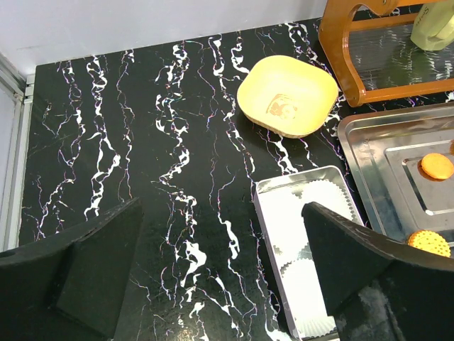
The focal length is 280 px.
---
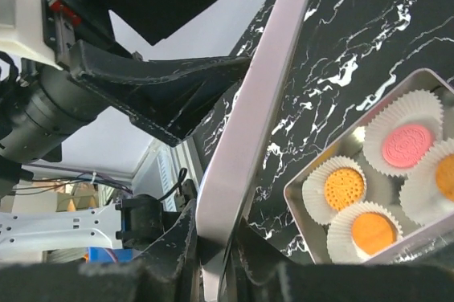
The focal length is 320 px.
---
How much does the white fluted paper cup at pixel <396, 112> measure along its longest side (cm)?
Looks like 8.2 centimetres.
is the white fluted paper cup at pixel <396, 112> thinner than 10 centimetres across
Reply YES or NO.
YES
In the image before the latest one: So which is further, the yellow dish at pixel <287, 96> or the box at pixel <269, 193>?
It would be the yellow dish.
